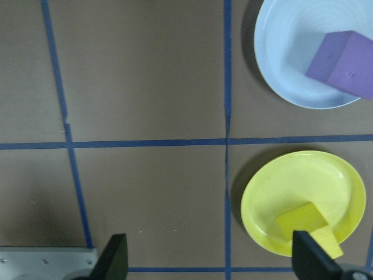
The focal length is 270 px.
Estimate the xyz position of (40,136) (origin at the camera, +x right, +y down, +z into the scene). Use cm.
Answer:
(-23.2, -0.4, 42.2)

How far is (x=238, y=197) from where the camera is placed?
43.4 centimetres

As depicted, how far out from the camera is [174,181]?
1.413 feet

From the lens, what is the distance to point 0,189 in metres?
0.46

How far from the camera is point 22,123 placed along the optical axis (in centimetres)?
41.7

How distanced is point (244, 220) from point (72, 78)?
0.34m

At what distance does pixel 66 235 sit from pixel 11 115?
224 millimetres

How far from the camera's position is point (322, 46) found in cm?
34.8

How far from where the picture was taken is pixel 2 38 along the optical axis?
0.38m

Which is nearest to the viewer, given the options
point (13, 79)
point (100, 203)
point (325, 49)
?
point (325, 49)

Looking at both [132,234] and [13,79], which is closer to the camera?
[13,79]

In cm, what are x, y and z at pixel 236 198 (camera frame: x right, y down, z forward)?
(7.7, 9.5, 43.5)

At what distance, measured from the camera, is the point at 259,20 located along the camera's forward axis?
13.49 inches

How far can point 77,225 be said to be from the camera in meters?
0.47

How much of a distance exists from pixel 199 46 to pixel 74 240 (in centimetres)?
39.0

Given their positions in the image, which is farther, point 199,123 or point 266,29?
point 199,123

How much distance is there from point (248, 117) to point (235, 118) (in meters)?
0.02

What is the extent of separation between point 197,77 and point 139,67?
83 millimetres

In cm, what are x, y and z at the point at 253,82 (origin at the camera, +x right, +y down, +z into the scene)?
(9.1, -8.1, 37.7)

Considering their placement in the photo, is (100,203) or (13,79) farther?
(100,203)

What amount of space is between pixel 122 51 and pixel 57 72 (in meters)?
0.10

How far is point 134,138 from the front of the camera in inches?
16.17

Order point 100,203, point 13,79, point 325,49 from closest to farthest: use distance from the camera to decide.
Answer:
point 325,49
point 13,79
point 100,203
